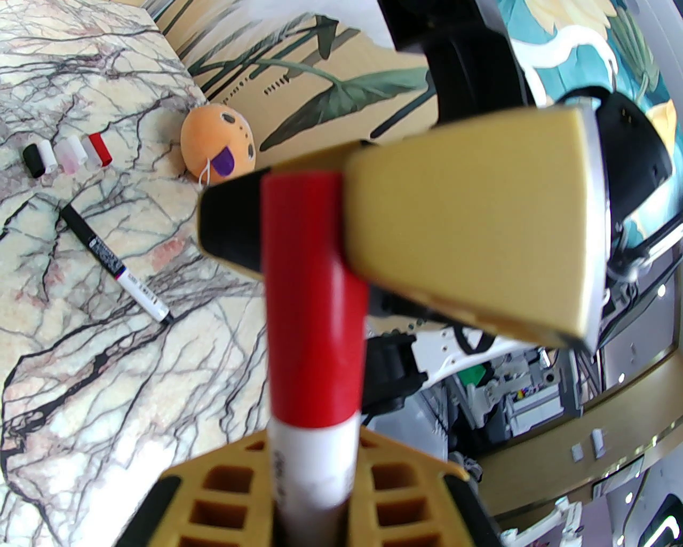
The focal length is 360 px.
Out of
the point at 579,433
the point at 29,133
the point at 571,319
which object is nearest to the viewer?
the point at 571,319

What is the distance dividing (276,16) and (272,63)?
0.101m

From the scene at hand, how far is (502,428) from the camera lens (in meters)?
2.575

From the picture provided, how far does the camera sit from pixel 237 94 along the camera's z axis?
2.049 feet

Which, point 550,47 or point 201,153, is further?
point 550,47

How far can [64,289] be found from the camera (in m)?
0.233

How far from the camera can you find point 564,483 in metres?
1.908

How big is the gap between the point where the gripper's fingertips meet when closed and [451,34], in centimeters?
13.7

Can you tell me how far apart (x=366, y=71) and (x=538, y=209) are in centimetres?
62.4

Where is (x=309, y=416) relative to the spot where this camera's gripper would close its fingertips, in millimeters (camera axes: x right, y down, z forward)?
(5, -23, -43)

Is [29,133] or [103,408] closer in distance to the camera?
[103,408]

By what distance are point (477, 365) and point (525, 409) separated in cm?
311.4

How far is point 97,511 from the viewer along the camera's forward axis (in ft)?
0.536

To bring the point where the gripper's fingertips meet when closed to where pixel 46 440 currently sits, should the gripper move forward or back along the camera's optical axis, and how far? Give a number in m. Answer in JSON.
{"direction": "forward", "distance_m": 0.072}

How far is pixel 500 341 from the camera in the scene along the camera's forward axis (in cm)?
35.8

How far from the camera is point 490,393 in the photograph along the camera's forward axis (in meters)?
1.158

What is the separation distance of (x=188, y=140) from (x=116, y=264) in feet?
0.661

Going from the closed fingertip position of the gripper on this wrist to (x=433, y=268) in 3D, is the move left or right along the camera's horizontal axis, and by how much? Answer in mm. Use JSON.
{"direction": "right", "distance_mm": 20}

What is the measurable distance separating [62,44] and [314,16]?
43.9 centimetres

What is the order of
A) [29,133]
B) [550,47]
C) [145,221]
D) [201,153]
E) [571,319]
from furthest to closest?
[550,47]
[201,153]
[145,221]
[29,133]
[571,319]

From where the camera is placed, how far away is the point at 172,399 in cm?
27.8

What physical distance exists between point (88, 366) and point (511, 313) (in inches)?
11.02

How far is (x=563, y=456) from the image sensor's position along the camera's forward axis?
2.142 metres

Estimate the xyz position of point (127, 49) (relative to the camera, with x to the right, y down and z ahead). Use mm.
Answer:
(-294, -341, 432)

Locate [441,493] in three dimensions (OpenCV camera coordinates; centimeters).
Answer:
(2.5, 4.4, 5.3)

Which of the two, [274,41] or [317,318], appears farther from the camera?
[274,41]

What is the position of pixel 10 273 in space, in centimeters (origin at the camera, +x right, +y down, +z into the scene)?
(-22.7, 0.8, 19.3)
